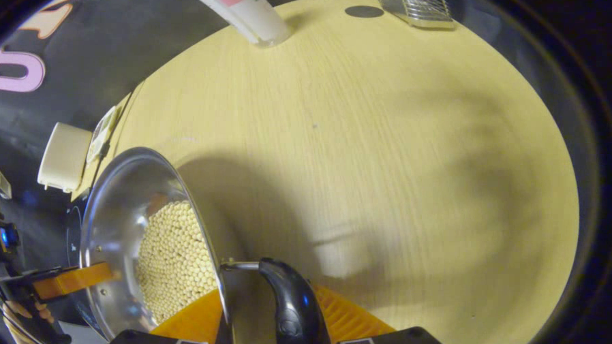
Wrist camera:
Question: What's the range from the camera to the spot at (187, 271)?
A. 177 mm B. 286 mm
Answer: A

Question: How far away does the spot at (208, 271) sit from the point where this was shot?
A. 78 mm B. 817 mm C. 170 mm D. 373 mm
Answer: C

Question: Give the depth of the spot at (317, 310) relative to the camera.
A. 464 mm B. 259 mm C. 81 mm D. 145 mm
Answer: C

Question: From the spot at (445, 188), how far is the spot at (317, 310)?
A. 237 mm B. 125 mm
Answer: B

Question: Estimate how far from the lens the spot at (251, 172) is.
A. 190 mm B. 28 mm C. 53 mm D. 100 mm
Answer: A

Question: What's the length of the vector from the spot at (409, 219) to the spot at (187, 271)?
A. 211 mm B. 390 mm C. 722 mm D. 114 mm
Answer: A

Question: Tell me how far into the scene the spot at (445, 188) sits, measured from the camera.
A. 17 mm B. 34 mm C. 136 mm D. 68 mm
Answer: C

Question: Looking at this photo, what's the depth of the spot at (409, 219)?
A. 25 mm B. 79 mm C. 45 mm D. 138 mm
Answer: D

